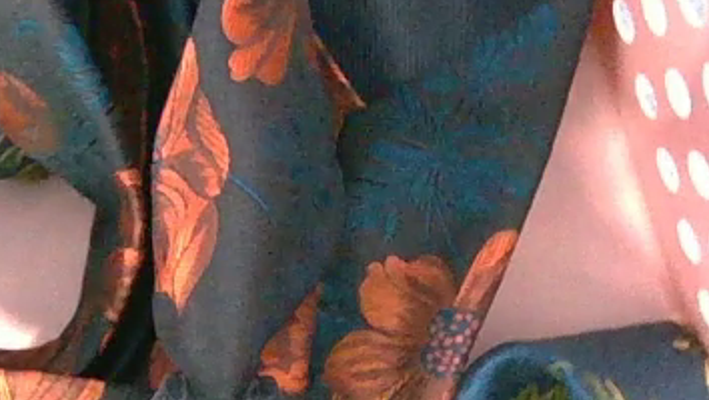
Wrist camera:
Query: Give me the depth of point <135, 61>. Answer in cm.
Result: ~18.0 cm
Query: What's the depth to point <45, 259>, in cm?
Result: ~20.5 cm
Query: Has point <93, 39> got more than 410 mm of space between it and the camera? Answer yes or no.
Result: no
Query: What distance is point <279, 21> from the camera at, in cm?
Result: ~14.5 cm
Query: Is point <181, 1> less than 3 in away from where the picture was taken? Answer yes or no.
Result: no
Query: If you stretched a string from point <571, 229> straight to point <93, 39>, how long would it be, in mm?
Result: ~113 mm
